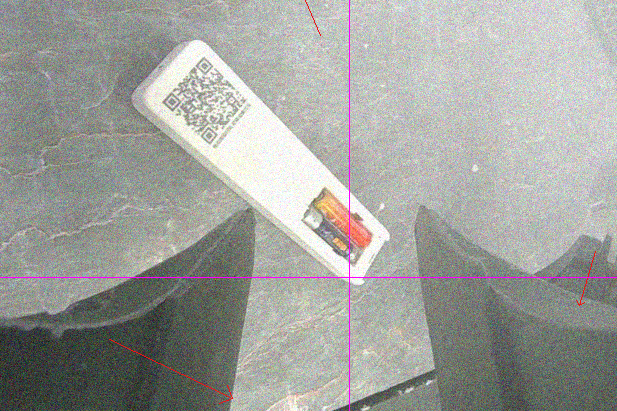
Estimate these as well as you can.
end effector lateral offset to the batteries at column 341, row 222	0.002 m to the right.
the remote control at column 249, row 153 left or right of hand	Left.
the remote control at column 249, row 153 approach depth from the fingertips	0.046 m.
